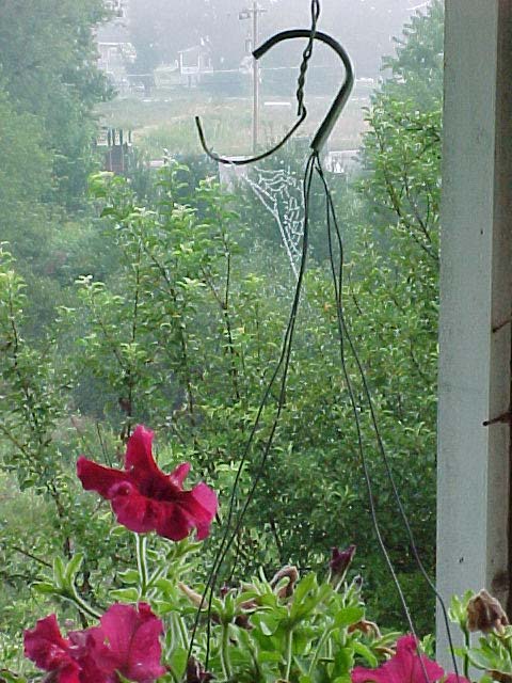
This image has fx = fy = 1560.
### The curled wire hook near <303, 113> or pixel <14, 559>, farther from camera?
Pixel <14, 559>.

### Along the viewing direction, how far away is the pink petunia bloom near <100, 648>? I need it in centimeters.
75.0 centimeters.

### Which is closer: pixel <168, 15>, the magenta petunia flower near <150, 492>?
The magenta petunia flower near <150, 492>.

